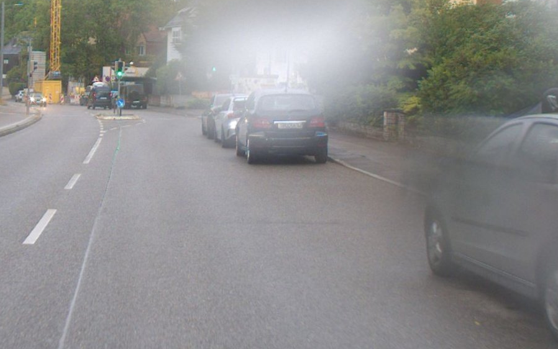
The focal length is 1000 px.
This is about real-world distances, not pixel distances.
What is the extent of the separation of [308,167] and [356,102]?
13264 mm

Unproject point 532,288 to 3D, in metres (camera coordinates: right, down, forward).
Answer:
(1.74, 0.74, 7.26)

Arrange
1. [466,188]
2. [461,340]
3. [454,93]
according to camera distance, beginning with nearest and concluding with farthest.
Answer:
[461,340] → [466,188] → [454,93]

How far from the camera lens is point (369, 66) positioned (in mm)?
38534

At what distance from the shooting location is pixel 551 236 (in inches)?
268

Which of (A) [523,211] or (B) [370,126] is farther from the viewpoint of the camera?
(B) [370,126]

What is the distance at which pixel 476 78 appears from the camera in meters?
22.3

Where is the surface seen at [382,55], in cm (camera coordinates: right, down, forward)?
(367, -406, 3615)

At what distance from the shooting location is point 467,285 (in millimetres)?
8642

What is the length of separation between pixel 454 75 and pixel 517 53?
5.34 feet

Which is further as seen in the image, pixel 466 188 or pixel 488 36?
pixel 488 36

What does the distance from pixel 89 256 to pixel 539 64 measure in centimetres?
1653

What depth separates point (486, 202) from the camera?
26.1 ft

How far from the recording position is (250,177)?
1938 centimetres

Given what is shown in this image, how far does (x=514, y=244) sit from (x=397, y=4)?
2965 cm

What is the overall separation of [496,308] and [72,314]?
10.4ft

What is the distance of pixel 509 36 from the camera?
78.4ft

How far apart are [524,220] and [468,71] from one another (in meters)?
15.8

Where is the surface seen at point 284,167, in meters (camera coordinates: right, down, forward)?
(0.10, -0.14, 21.10)

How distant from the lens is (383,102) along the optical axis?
1238 inches

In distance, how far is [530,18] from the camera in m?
24.3

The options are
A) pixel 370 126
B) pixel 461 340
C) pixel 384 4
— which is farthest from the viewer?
pixel 384 4

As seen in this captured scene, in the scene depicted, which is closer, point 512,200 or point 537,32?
point 512,200
